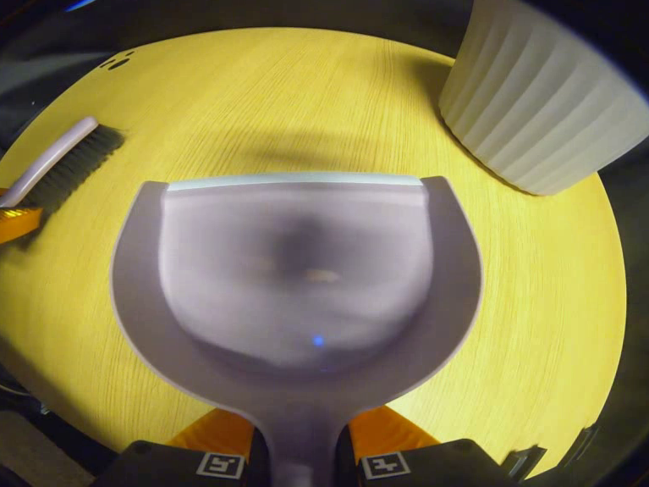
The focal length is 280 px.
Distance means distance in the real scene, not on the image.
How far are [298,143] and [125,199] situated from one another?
184mm

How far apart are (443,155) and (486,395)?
0.278m

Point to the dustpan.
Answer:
(296, 272)

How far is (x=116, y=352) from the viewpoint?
15.9 cm

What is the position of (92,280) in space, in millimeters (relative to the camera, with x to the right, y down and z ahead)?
(-211, 32, 178)

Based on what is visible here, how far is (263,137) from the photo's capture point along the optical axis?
25.3cm

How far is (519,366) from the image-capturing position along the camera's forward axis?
0.187 meters

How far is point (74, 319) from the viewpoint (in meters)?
0.163

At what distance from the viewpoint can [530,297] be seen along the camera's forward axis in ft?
0.698

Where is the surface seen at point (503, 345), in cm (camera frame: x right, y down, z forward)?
(16.8, 9.9, 19.4)

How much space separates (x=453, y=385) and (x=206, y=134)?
363mm

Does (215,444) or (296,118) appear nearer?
(215,444)

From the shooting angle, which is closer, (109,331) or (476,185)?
(109,331)

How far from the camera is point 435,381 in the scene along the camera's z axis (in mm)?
179

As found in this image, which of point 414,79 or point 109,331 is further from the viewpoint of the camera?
point 414,79

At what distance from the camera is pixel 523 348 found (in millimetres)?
193

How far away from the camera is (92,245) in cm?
19.0

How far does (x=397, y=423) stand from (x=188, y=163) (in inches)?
11.21
